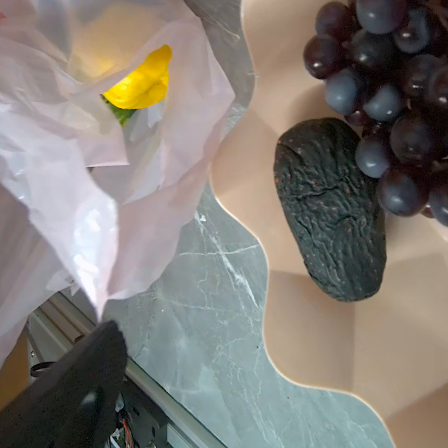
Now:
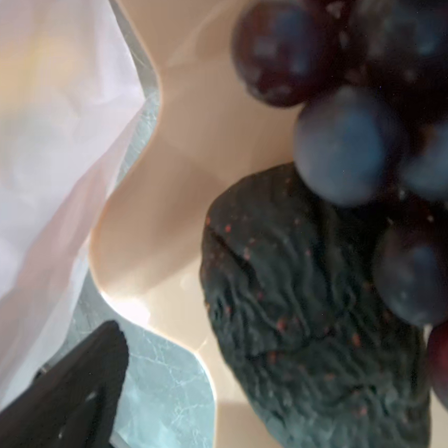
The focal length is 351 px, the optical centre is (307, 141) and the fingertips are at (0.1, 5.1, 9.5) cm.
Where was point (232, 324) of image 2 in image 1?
[290, 183]
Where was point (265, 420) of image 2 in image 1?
[299, 238]
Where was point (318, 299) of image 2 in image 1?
[331, 171]
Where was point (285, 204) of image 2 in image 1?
[318, 130]
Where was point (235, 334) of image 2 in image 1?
[291, 188]
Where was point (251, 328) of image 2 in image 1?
[299, 184]
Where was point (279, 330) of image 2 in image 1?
[313, 184]
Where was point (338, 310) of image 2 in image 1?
[340, 177]
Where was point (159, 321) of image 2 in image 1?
[238, 211]
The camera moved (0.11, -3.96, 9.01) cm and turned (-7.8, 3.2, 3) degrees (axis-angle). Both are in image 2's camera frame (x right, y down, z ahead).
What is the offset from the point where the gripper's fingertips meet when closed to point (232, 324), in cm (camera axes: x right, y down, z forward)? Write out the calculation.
In image 1: (290, 183)
Lens distortion: small
Without the rotation = (290, 183) rotated by (7.8, -3.2, -3) degrees = (271, 136)
Parallax in y = 136 - 324 = -188 px
Pixels from centre = 136 - 141 = -5 px
Depth = (focal length · move down - pixels from centre · move ahead) / parallax = (351 · (-3.96) - (-5) · 9.01) / (-188) = (-1389.96 - (-45.05)) / (-188) = -1344.91 / (-188) = 7.2 cm
Right of the camera ≈ -1.5 cm
Down from the camera ≈ 3.5 cm
From the fingertips = (right, down, depth) - fingertips = (-1.5, 3.5, 7.2) - (0.1, 5.1, 9.5) = (-1.6, -1.6, -2.3) cm
Would closing now pinch that exact spot? no
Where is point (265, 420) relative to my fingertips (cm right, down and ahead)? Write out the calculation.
In image 1: (299, 238)
Lens distortion: small
Without the rotation = (299, 238) rotated by (7.8, -3.2, -3) degrees = (284, 189)
Parallax in y = 189 - 420 = -231 px
Pixels from centre = 189 - 141 = 48 px
Depth = (focal length · move down - pixels from centre · move ahead) / parallax = (351 · (-3.96) - 48 · 9.01) / (-231) = (-1389.96 - 432.48) / (-231) = -1822.44 / (-231) = 7.9 cm
Right of the camera ≈ -0.9 cm
Down from the camera ≈ 5.9 cm
From the fingertips = (right, down, depth) - fingertips = (-0.9, 5.9, 7.9) - (0.1, 5.1, 9.5) = (-1.0, 0.8, -1.6) cm
Would closing now pinch that exact spot? yes
